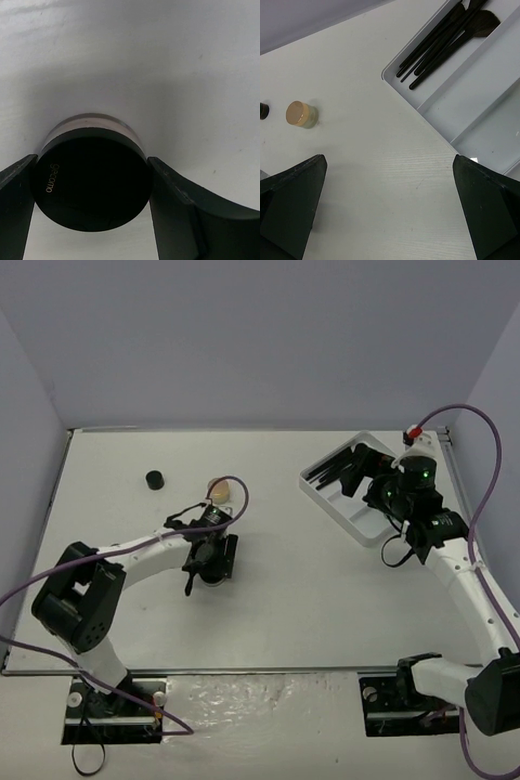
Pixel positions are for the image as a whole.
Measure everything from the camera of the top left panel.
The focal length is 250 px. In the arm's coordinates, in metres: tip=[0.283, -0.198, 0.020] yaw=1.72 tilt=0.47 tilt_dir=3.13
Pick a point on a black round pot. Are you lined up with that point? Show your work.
Black round pot: at (92, 183)
Going straight down, the gripper lands at: (93, 161)
Error right in the image ≈ -0.002 m
Error up in the image ≈ 0.002 m
Image right, in the arm's axes = (cos(yaw), sin(yaw)) = (cos(1.72), sin(1.72)) = (-0.149, 0.989)
Image up, in the arm's axes = (-sin(yaw), cos(yaw)) = (-0.989, -0.149)
Move = error right × image right + error up × image up = -0.002 × (-0.149, 0.989) + 0.002 × (-0.989, -0.149) = (-0.002, -0.002) m
Target = tip + move = (0.283, -0.198) + (-0.002, -0.002) = (0.281, -0.200) m
Distance to move = √((-0.002)² + (-0.002)²) = 0.003 m
Lined up (within 0.02 m)? 0.003 < 0.02, so yes
